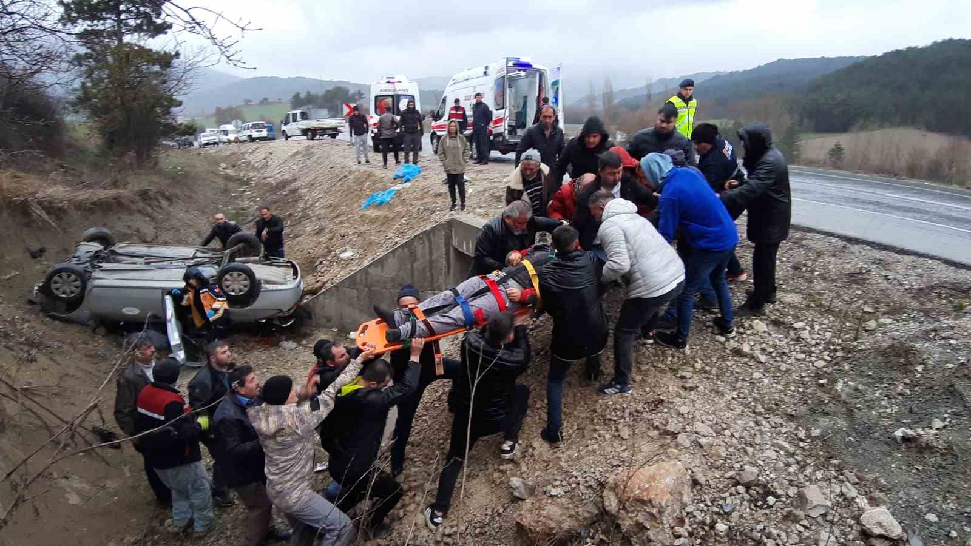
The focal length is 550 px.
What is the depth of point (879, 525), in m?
2.967
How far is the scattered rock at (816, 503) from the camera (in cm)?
316.8
